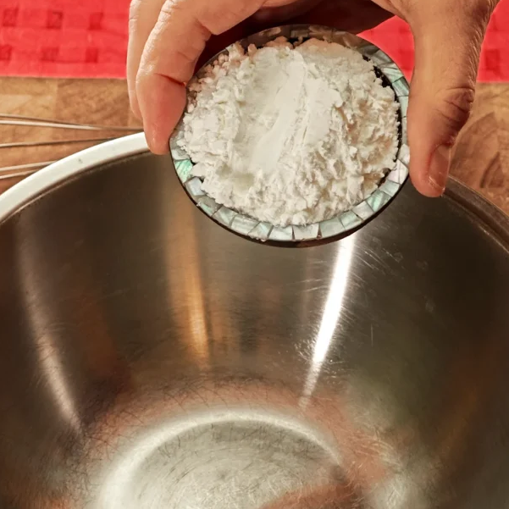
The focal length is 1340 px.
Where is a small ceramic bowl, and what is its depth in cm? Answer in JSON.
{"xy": [344, 217], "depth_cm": 45.5}
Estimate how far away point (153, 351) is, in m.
0.575
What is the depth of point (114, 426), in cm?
56.1
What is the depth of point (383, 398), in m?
0.559
